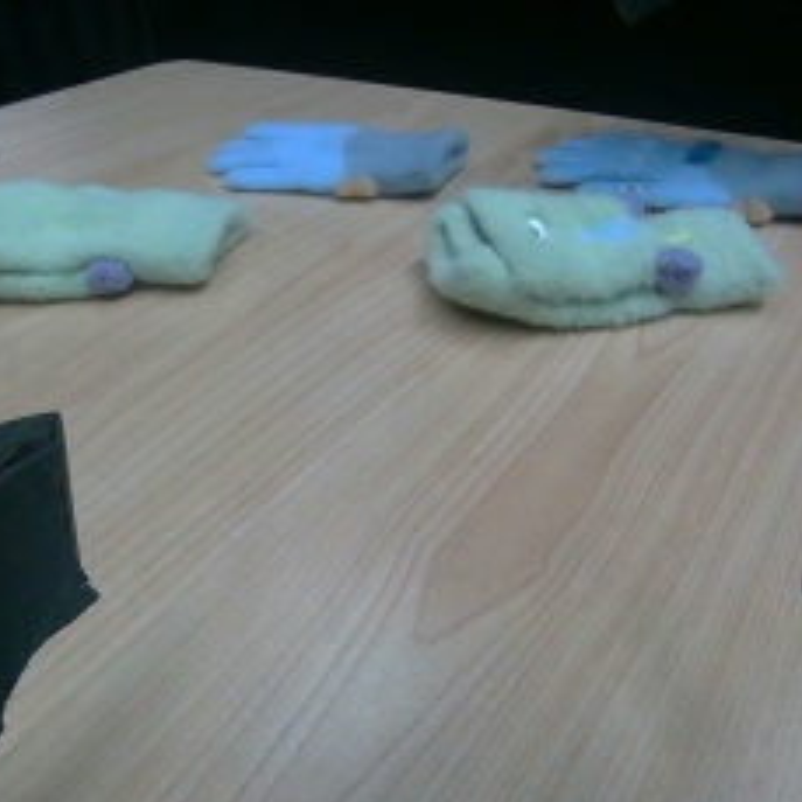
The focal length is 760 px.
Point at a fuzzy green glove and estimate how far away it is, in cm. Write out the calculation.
Location: (548, 257)
Edges: (429, 254), (778, 270)
Size in the image = sqrt((778 - 429)^2 + (270 - 254)^2) = 349 px
Real size: about 11.7 cm
Distance from the camera = focal length * real size / size in the image = 760 * 11.7 / 349 = 25.5 cm
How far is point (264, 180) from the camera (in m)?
0.362
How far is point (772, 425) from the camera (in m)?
0.207
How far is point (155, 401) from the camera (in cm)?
22.8
